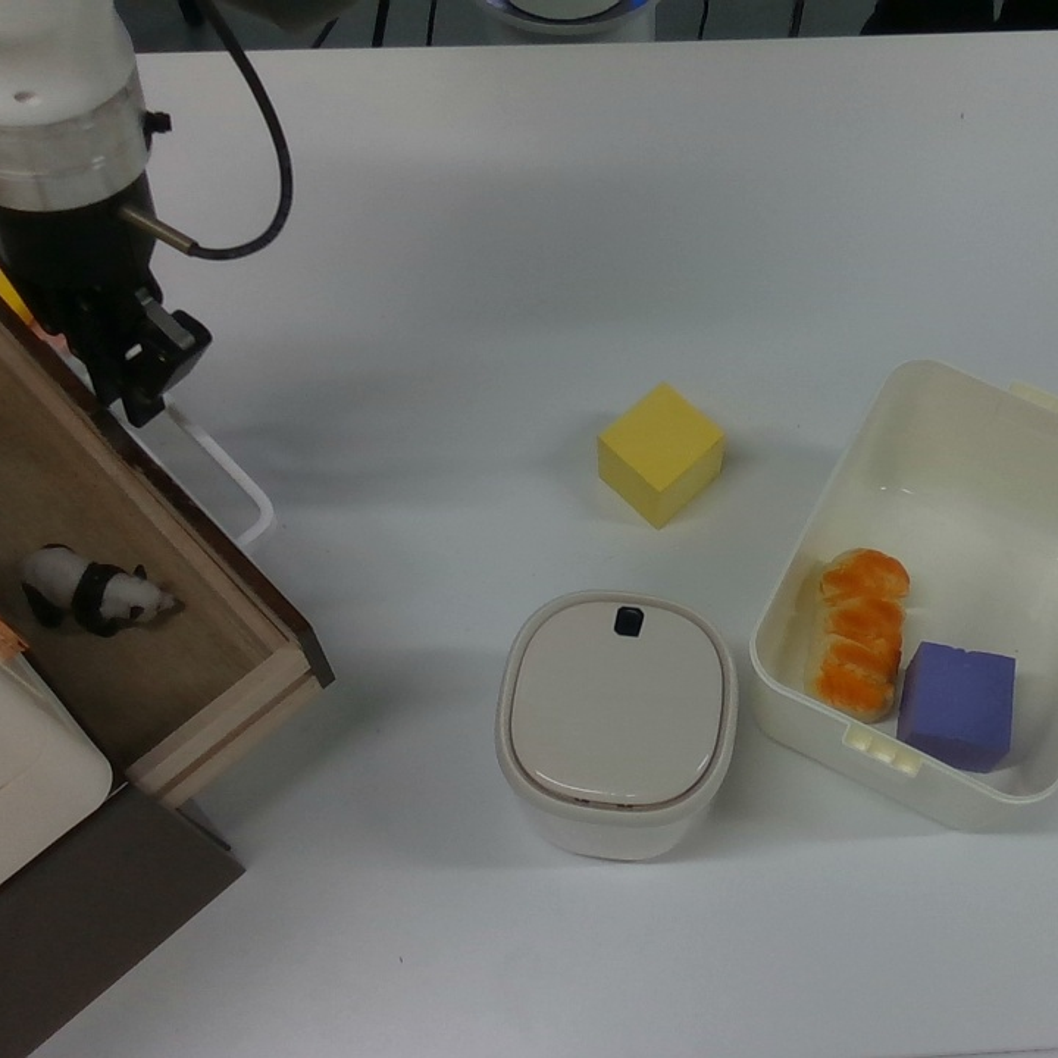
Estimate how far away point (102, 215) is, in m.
0.600
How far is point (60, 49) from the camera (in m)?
0.525
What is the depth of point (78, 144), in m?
0.558
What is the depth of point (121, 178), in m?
0.587
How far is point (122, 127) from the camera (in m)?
0.572
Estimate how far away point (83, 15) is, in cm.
52.1
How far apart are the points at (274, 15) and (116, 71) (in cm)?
7.1
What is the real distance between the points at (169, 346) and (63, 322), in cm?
7.2
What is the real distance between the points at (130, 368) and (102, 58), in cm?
19.5
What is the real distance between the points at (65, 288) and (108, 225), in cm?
4.2
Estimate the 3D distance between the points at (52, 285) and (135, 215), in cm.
5.3
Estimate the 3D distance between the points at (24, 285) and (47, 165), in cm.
15.8
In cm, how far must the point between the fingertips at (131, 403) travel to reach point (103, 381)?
2.0
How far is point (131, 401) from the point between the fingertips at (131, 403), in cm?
2.9
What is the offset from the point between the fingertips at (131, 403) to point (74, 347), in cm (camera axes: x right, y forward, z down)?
-1.4, -4.1, -2.6
